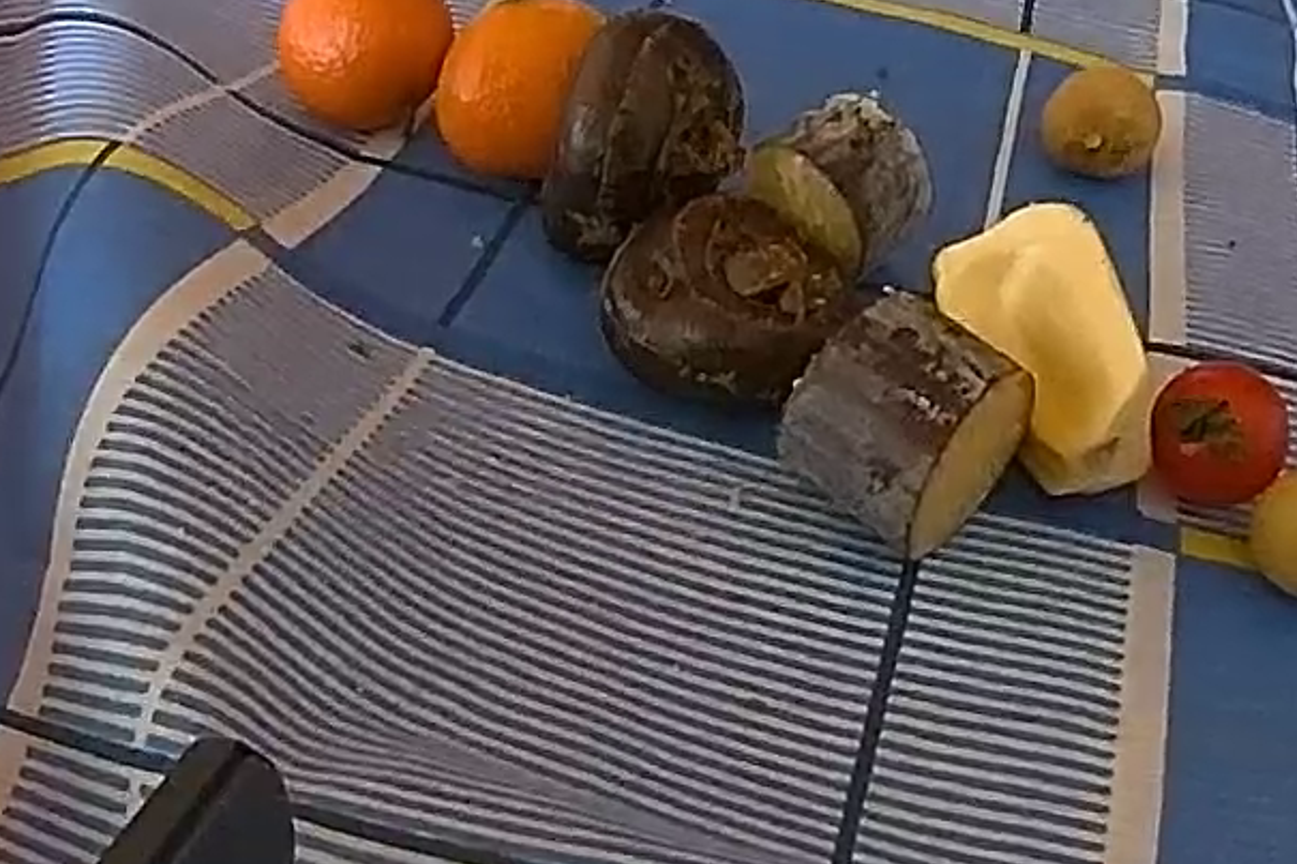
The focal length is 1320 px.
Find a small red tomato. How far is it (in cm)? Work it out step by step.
Pixel: (1218, 429)
Edge pixels: (1219, 365), (1219, 511)
Apparent size = 511 − 365 = 146 px
True size ≈ 2.6 cm
Distance = focal length × true size ÷ apparent size = 1320 × 2.6 ÷ 146 = 23.5 cm
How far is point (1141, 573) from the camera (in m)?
0.221
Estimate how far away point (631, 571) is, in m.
0.209
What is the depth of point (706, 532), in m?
0.216
